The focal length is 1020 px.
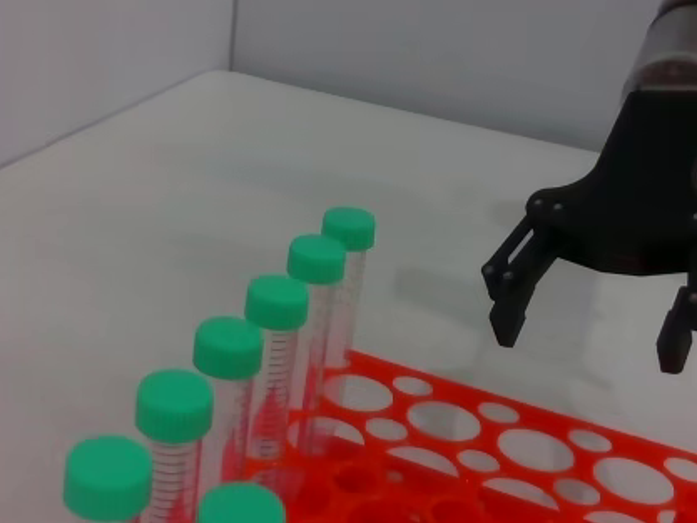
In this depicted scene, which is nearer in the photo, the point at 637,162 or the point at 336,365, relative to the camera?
the point at 336,365

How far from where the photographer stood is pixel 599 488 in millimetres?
367

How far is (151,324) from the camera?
52.4 centimetres

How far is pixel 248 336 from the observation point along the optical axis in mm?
297

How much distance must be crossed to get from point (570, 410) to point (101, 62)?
43.8 cm

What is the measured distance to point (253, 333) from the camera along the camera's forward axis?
29.8cm

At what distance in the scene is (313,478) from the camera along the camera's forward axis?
34.6 centimetres

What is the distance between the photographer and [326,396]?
390 mm

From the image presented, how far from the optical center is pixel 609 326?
60.4cm

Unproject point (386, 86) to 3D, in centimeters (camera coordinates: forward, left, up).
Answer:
(93.6, -3.4, 15.9)

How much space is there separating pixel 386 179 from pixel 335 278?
42.0 cm

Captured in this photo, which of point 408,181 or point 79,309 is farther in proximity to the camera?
point 408,181

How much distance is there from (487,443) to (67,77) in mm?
462

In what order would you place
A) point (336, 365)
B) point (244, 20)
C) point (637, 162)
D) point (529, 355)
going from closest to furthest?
point (336, 365) → point (637, 162) → point (529, 355) → point (244, 20)

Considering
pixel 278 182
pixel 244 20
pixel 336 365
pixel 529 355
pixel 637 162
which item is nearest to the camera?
pixel 336 365

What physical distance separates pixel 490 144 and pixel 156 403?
663 mm

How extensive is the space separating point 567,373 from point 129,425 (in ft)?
0.778

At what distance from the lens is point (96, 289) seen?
548mm

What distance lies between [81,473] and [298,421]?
0.146 metres

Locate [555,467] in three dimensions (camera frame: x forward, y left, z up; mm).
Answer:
(432, -87, -87)

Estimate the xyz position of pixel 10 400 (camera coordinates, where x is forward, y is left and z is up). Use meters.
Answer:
(0.446, 0.150, -0.062)

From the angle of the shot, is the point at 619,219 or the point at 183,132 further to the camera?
the point at 183,132

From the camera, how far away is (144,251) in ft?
1.966
